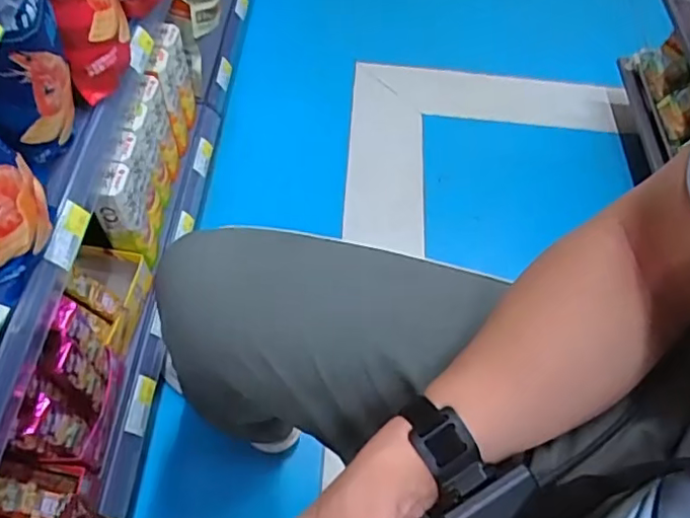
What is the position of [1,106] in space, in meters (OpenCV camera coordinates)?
(-0.348, -0.154, 0.575)

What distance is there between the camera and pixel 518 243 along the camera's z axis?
5.441 ft

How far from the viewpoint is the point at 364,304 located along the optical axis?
500mm

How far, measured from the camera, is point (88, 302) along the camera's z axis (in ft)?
2.713

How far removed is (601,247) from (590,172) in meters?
1.283

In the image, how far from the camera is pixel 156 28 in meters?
0.939

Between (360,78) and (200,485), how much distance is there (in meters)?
0.976

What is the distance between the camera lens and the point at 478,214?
160.7cm

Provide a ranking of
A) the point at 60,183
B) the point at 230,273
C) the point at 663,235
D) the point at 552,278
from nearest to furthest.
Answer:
the point at 663,235
the point at 552,278
the point at 230,273
the point at 60,183

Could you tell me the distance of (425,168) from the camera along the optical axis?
1521 millimetres

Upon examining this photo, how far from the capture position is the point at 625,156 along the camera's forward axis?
1571 mm

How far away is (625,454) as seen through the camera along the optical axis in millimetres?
403

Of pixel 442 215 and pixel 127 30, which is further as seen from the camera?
pixel 442 215

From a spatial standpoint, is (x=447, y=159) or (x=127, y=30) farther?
(x=447, y=159)

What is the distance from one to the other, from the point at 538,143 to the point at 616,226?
3.836 feet

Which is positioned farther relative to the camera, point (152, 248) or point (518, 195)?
point (518, 195)

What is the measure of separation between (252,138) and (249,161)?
0.269 feet

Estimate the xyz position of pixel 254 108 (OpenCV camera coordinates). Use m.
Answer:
(-0.277, -0.464, 1.767)

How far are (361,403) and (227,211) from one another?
1.370 m

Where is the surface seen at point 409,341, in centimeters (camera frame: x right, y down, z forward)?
(5.2, 6.5, 47.9)

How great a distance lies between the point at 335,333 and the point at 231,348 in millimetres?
90

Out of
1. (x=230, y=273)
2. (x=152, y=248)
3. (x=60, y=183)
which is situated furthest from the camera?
(x=152, y=248)

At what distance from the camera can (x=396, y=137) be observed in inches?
58.55
